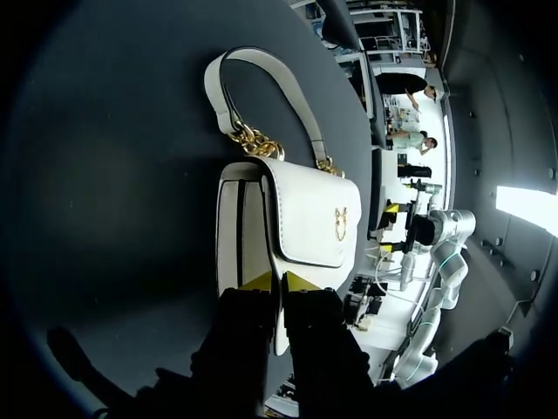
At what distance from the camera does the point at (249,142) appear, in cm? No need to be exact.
It's roughly 13 cm from the lens.
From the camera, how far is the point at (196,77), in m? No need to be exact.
The depth is 0.09 m.
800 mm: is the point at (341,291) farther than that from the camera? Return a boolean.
false
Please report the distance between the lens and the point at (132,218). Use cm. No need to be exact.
8 cm from the camera.
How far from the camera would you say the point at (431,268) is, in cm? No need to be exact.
It's 318 cm away.
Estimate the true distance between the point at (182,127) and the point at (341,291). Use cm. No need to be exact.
58 cm
